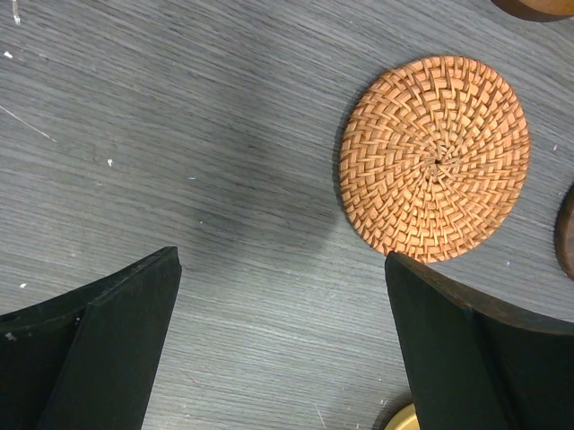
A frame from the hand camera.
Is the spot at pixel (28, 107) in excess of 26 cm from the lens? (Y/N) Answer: N
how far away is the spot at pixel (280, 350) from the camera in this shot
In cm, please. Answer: 19.7 cm
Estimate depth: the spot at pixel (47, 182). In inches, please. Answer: 6.1 in
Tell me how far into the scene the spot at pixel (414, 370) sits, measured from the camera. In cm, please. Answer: 11.6 cm
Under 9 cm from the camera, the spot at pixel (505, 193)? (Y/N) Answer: N
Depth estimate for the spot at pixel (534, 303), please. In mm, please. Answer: 220 mm
